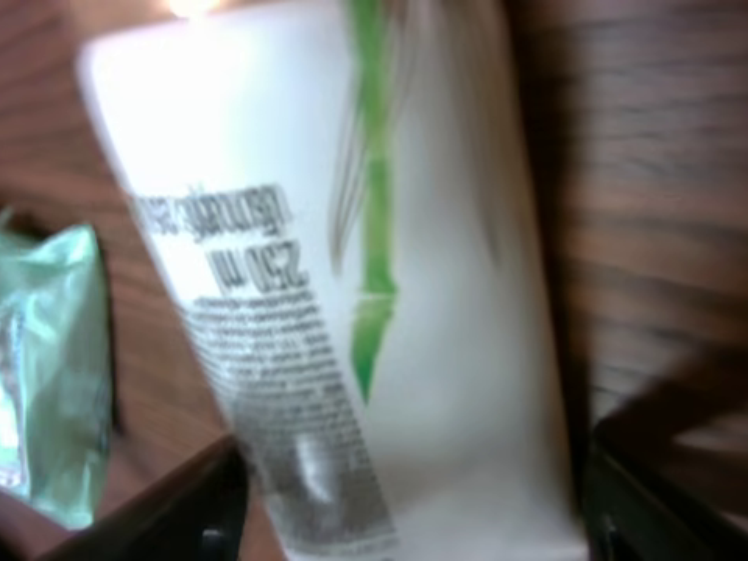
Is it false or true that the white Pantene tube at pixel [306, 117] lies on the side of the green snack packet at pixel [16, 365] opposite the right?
False.
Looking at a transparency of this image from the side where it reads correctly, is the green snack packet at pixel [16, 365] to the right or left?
Left.
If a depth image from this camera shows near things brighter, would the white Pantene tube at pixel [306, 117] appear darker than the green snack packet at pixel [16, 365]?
No.
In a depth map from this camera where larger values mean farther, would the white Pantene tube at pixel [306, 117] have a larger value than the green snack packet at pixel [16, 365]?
No.
